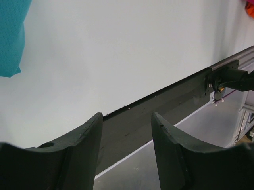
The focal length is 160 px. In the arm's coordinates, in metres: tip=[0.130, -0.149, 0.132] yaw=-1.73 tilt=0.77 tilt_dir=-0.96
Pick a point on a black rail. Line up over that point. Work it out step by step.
Black rail: pixel (166, 99)
Going straight down, the gripper lands at: (82, 83)
Offset right in the picture ≈ 0.208 m
Offset up in the picture ≈ -0.078 m
Picture right, in the arm's axes = (cos(yaw), sin(yaw)) = (cos(-1.73), sin(-1.73)) = (-0.159, -0.987)
Picture up, in the arm's axes = (-sin(yaw), cos(yaw)) = (0.987, -0.159)
Move = offset right * picture right + offset up * picture up = 0.208 * (-0.159, -0.987) + (-0.078) * (0.987, -0.159) = (-0.110, -0.193) m
Target = tip + move = (0.130, -0.149) + (-0.110, -0.193) = (0.020, -0.342) m
Length of the move = sqrt((-0.110)^2 + (-0.193)^2) = 0.222 m
Lined up before moving (within 0.02 m)? 0.222 >= 0.02, so no
